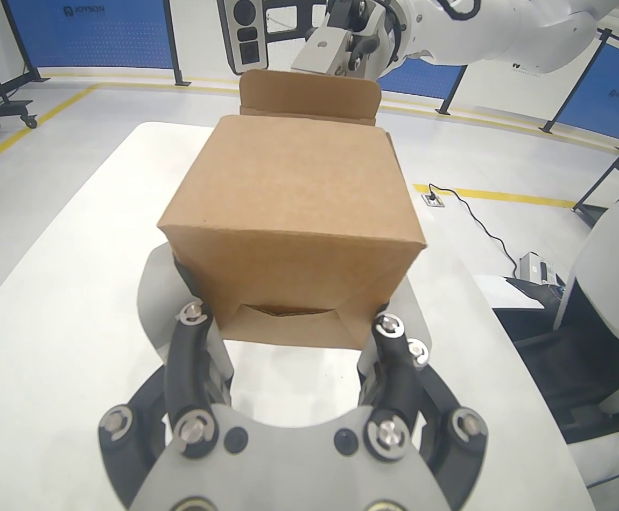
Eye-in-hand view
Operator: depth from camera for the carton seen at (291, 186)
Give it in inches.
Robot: 3.5 inches
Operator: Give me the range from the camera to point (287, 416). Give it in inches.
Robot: 8.5 inches
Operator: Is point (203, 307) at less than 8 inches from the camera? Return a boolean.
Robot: True
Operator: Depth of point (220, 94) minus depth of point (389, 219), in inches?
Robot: 94.3 inches
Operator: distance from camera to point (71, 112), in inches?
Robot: 73.5 inches
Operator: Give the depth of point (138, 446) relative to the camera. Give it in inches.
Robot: 2.4 inches
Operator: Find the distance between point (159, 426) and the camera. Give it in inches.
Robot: 3.0 inches
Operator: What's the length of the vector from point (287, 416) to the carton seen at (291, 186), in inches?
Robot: 8.1 inches
